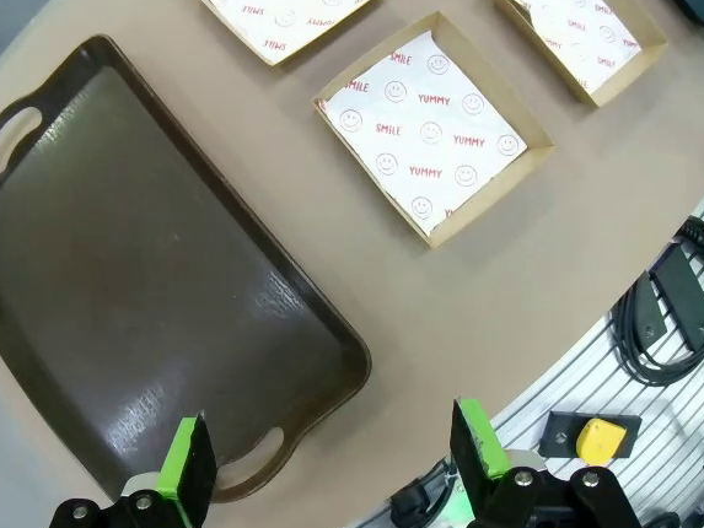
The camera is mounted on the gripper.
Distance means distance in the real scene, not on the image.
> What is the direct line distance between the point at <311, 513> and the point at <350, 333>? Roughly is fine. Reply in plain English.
The actual distance between the point at <311, 513> and the point at <350, 333> is close to 18 centimeters.
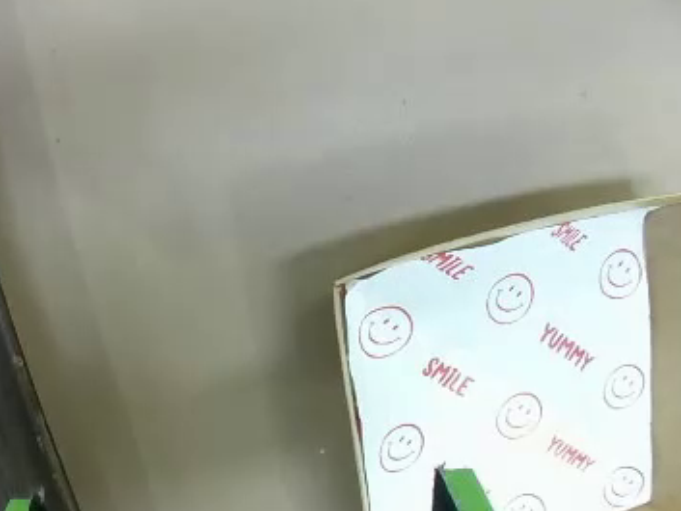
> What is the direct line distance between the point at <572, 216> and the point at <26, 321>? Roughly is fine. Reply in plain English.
The actual distance between the point at <572, 216> and the point at <26, 321> is close to 17 centimeters.
